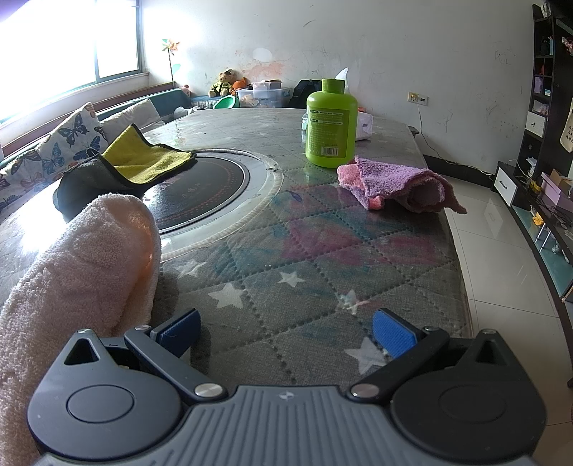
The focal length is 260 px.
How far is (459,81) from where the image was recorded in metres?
1.541

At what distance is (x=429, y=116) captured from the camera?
6.038 ft

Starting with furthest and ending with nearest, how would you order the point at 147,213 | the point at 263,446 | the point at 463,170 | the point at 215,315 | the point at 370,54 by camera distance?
1. the point at 463,170
2. the point at 370,54
3. the point at 147,213
4. the point at 215,315
5. the point at 263,446

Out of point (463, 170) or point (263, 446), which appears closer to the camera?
point (263, 446)

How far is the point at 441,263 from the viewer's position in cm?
19.3

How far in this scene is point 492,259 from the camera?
1204 millimetres

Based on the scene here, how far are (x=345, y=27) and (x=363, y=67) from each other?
1.332 ft

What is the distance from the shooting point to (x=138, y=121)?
1748mm

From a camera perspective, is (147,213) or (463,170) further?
(463,170)

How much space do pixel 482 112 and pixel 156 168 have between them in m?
2.476

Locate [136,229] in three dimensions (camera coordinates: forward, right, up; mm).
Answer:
(169, -106, 13)

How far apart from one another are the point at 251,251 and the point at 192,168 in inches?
9.44

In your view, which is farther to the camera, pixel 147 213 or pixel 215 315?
pixel 147 213

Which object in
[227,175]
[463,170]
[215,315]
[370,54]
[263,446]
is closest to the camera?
[263,446]

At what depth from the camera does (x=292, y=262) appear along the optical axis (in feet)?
0.648

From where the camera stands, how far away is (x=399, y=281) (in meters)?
0.178

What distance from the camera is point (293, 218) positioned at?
0.805 feet

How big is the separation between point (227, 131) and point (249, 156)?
0.673ft

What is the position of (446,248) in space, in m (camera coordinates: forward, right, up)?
(0.207, 0.142, -0.001)

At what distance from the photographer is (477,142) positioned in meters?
1.772

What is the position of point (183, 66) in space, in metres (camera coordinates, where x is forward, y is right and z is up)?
(2.287, -1.113, 1.989)

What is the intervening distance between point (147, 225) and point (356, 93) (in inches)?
92.46

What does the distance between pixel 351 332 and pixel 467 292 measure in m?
1.218
